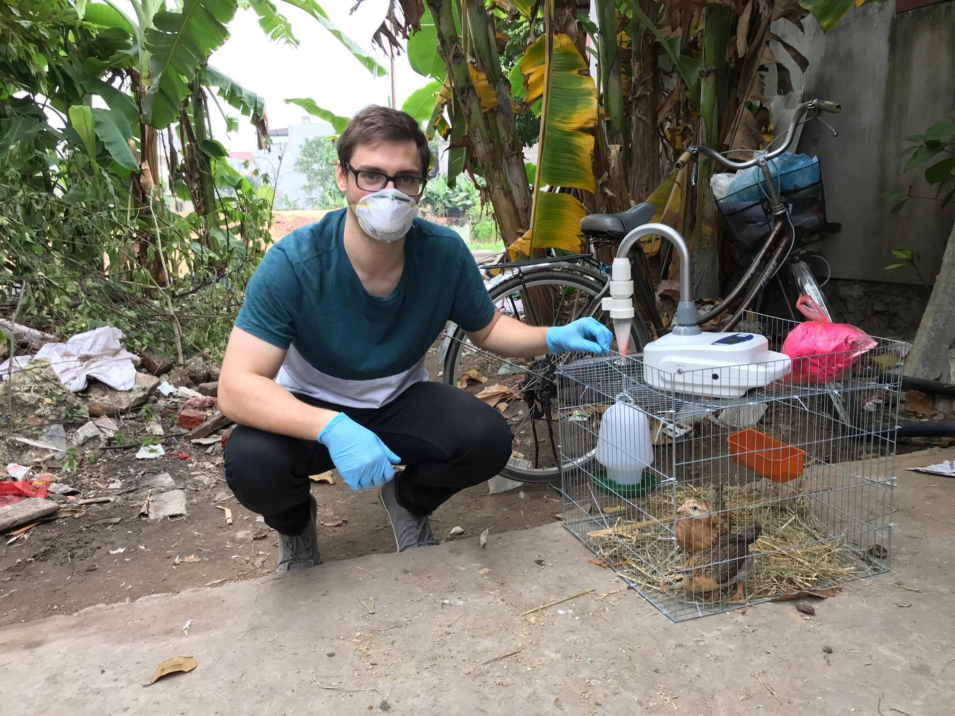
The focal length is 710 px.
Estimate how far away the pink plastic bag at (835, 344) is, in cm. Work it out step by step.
Opposite edges: (799, 296), (876, 346)
Actual size ~ 25.3 cm
Apparent size = sqrt((876 - 799)**2 + (346 - 296)**2) = 92 px
Depth = focal length * actual size / apparent size = 710 * 25.3 / 92 = 195.2 cm
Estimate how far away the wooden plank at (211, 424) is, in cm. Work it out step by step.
Opposite edges: (186, 439), (226, 417)
Actual size ~ 22.6 cm
Apparent size = sqrt((226 - 186)**2 + (439 - 417)**2) = 46 px
Depth = focal length * actual size / apparent size = 710 * 22.6 / 46 = 348.8 cm
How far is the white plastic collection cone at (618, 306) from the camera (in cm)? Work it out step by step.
Opposite edges: (617, 257), (621, 355)
Actual size ~ 28.3 cm
Apparent size = sqrt((621 - 617)**2 + (355 - 257)**2) = 98 px
Depth = focal length * actual size / apparent size = 710 * 28.3 / 98 = 205.0 cm
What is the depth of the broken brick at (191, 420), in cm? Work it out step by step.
Opposite edges: (177, 419), (206, 419)
Actual size ~ 14.7 cm
Apparent size = 206 - 177 = 29 px
Depth = focal length * actual size / apparent size = 710 * 14.7 / 29 = 359.9 cm
